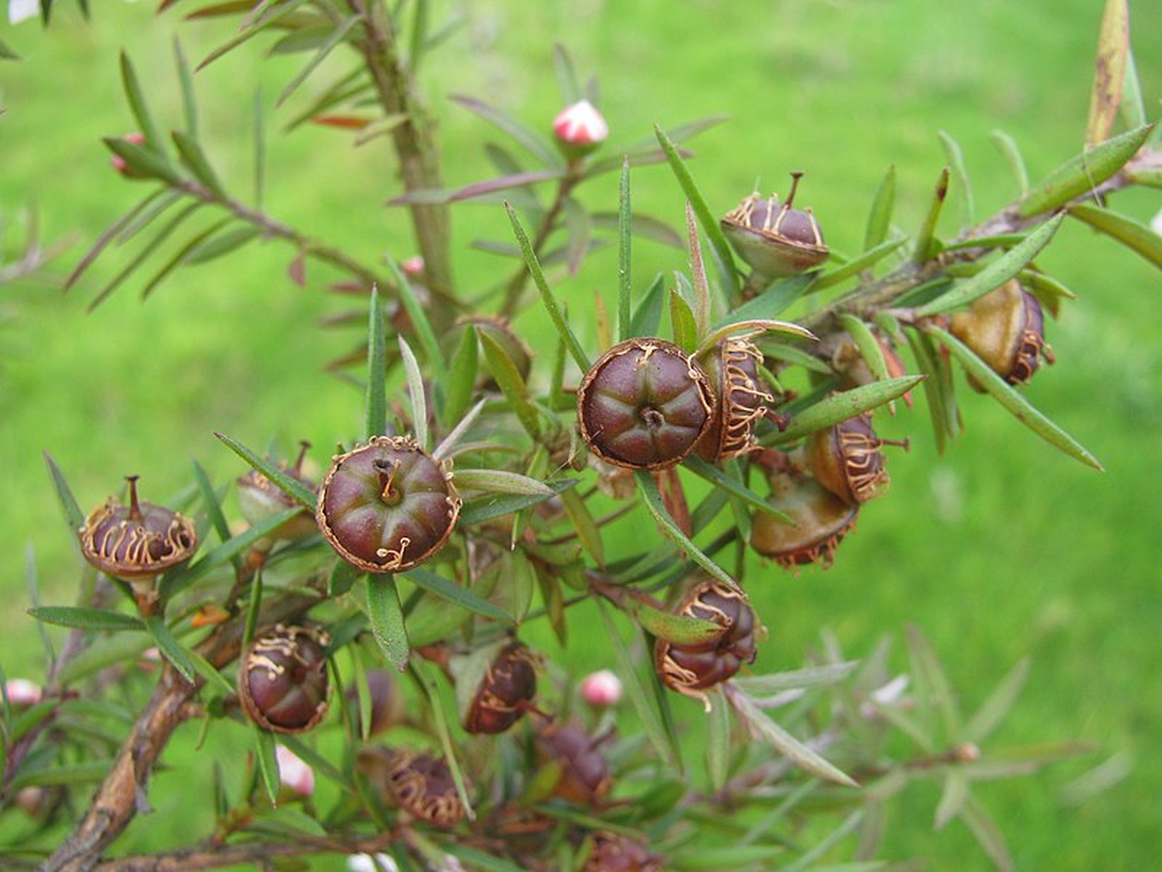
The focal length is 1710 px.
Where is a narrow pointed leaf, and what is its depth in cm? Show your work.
Location: (1014, 400)
Opposite edges: (927, 327), (1100, 470)
Span in the image = sqrt((1100 - 927)^2 + (470 - 327)^2) = 224 px
Actual span: about 1.3 cm
Distance from the camera = focal length * actual span / span in the image = 1710 * 1.3 / 224 = 9.9 cm
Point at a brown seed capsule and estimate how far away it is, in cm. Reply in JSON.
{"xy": [387, 505], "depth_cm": 9.4}
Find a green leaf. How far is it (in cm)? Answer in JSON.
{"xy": [623, 257], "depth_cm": 9.3}
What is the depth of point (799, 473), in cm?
10.9
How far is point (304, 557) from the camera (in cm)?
11.2
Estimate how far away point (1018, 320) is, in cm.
10.5
